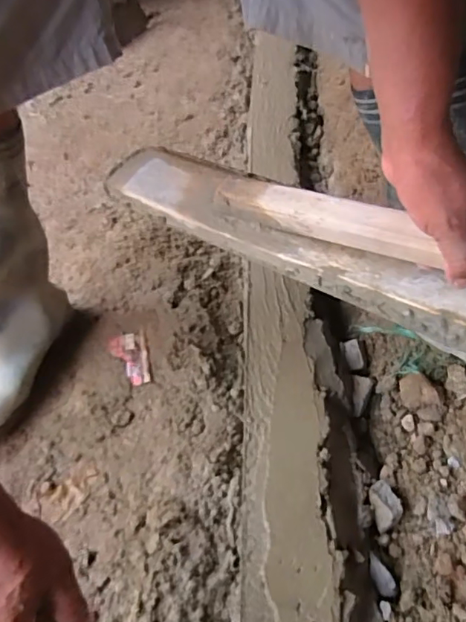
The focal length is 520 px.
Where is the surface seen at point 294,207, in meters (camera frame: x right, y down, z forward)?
(0.057, -0.090, 0.454)

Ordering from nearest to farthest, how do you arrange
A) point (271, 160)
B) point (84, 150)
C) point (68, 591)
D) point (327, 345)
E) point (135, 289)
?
point (68, 591) < point (327, 345) < point (135, 289) < point (271, 160) < point (84, 150)

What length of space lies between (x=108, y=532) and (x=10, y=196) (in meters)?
0.395

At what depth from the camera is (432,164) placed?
34.4cm

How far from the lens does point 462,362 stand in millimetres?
621

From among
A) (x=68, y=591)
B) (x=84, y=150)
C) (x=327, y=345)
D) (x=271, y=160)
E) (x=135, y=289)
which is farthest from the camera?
(x=84, y=150)

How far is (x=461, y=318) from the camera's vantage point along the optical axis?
0.393 m

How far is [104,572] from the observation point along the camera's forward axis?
1.960ft

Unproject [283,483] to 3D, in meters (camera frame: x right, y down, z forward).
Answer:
(0.057, 0.178, 0.543)

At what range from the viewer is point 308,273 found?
1.499 ft

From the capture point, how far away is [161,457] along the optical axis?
2.262ft

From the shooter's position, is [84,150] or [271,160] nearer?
[271,160]

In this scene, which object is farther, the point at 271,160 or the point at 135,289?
the point at 271,160

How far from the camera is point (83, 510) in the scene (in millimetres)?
658

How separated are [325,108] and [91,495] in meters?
0.886

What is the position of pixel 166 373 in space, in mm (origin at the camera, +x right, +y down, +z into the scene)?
(-83, 87, 759)

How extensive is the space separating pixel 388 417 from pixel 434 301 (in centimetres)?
24.9

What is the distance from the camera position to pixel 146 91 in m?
1.432

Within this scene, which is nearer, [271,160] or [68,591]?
[68,591]

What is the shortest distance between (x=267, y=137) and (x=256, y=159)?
7.1cm

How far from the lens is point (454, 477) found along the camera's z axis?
0.542 meters

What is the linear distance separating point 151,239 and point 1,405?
373mm

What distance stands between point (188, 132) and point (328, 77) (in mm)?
349
